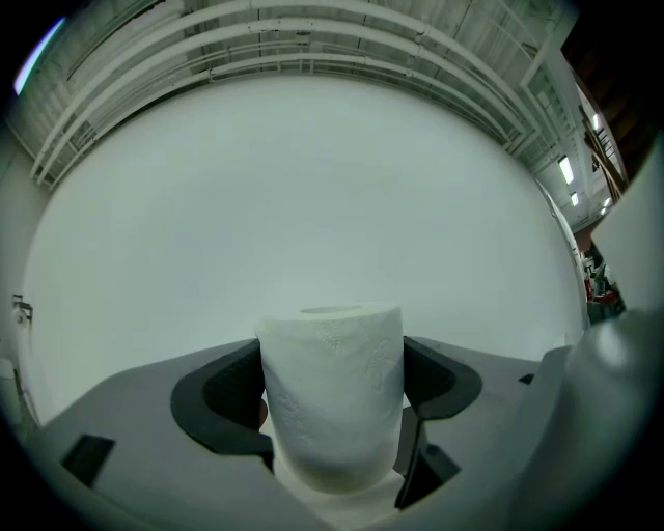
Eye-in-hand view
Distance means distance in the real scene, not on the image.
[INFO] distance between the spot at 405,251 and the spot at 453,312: 131mm
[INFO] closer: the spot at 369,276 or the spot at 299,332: the spot at 299,332
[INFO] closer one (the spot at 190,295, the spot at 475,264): the spot at 190,295
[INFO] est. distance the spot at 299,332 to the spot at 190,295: 204mm
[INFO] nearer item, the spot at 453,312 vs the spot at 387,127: the spot at 453,312
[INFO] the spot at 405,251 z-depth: 231mm
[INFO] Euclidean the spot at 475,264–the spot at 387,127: 460mm
